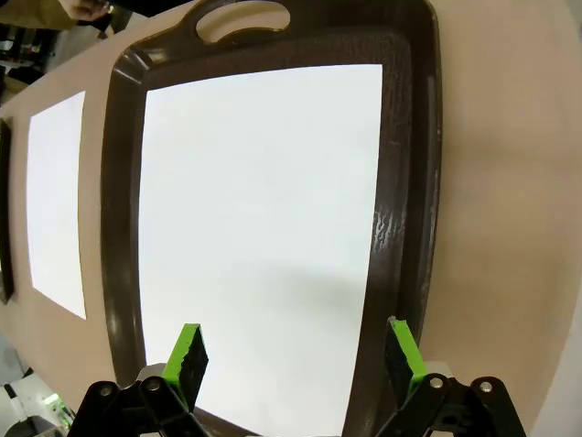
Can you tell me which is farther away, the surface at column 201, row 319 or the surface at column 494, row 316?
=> The more distant is the surface at column 201, row 319.
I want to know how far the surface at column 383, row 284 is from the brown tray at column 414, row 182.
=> The distance is about 6.6 centimeters.
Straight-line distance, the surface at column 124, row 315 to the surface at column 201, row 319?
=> Estimated: 10.3 centimeters.
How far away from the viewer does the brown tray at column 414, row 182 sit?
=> Estimated at 18.4 centimeters.
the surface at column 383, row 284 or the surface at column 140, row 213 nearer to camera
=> It's the surface at column 383, row 284.
